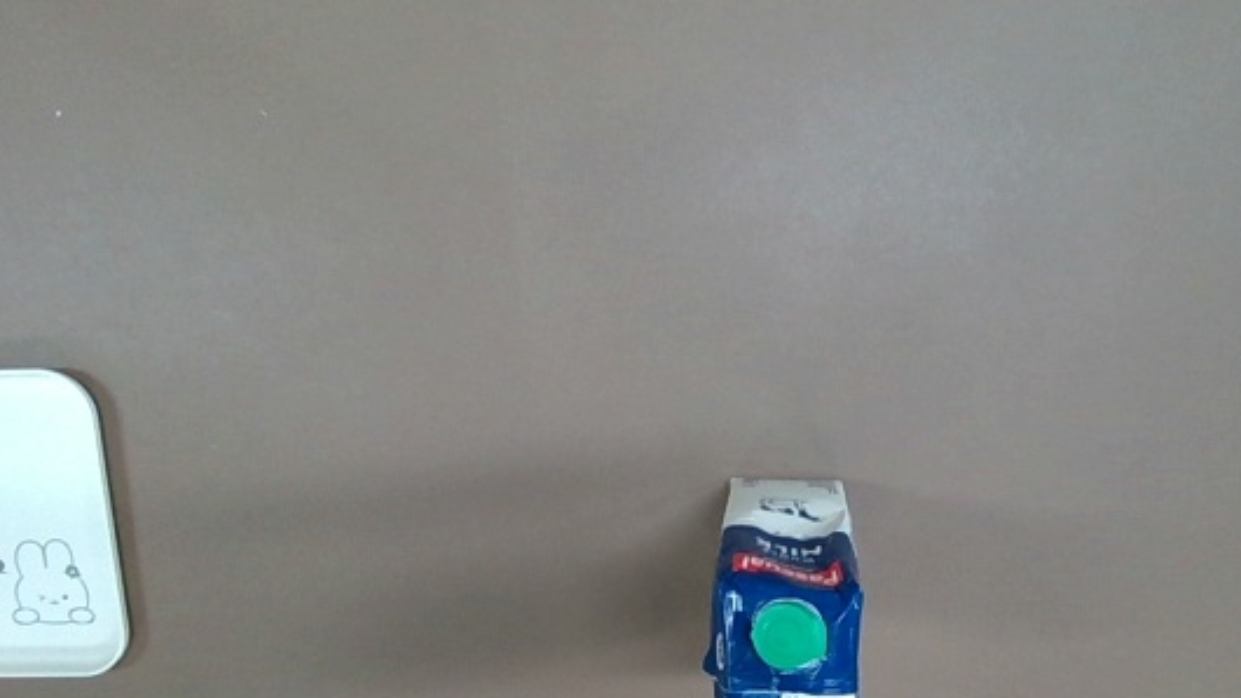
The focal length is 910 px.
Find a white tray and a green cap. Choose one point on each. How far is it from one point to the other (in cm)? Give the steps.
White tray: at (45, 598), depth ≈ 63.7 cm
Green cap: at (790, 633), depth ≈ 43.4 cm
Gap in the image plane ≈ 51.3 cm
Depth gap = 63.7 − 43.4 = 20.3 cm
Distance = √(gap in the image plane² + depth gap²) = √(51.3² + 20.3²) = 55.2 cm
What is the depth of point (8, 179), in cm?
59.1
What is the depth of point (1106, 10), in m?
0.539
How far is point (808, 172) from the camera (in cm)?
56.5
